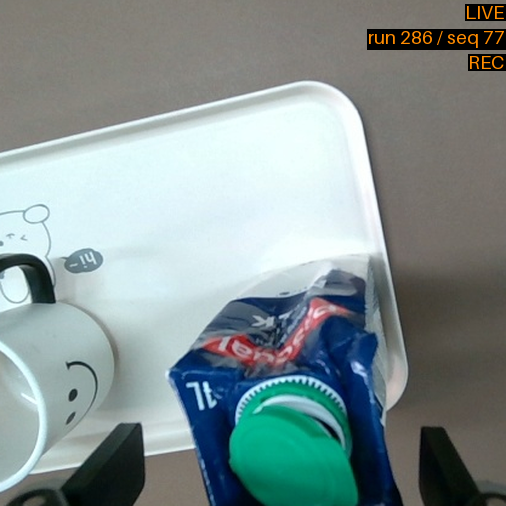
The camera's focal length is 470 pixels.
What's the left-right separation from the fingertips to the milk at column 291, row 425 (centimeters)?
right by 0.4 cm
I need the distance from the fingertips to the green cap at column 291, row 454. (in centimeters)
~5.1 cm
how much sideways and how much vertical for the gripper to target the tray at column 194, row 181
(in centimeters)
left by 6.9 cm, up by 9.9 cm
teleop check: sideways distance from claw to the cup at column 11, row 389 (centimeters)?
left by 20.1 cm
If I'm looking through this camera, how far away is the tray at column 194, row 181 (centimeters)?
~30.9 cm
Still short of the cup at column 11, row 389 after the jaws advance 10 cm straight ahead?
yes
